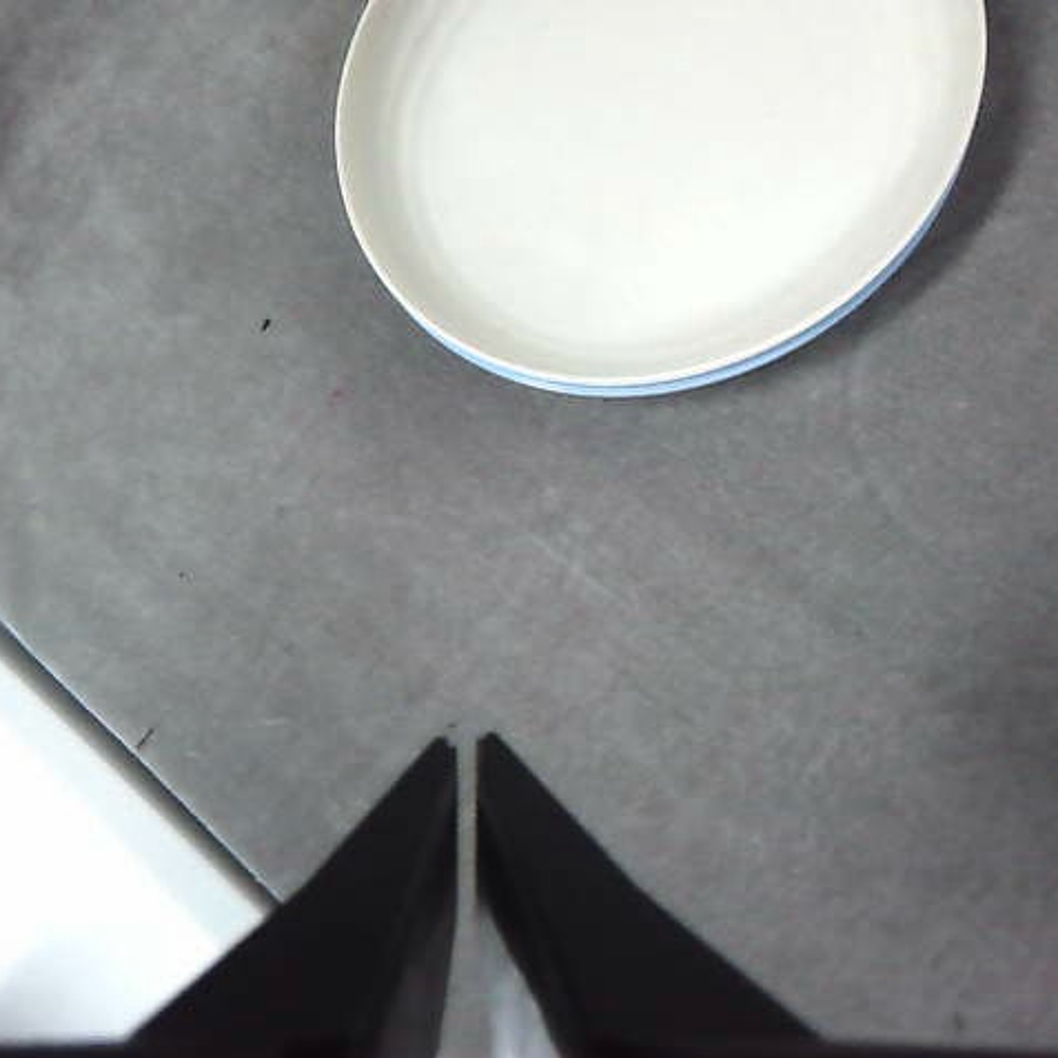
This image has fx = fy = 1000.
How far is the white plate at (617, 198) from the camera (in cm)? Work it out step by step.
True size ~ 18.7 cm
Opposite edges: (344, 197), (943, 197)
Size in pixels = 943 - 344 = 599 px
Distance = focal length * true size / size in pixels = 1000 * 18.7 / 599 = 31.2 cm
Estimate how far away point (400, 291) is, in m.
0.331
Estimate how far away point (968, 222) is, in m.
0.309
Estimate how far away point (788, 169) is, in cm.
32.1
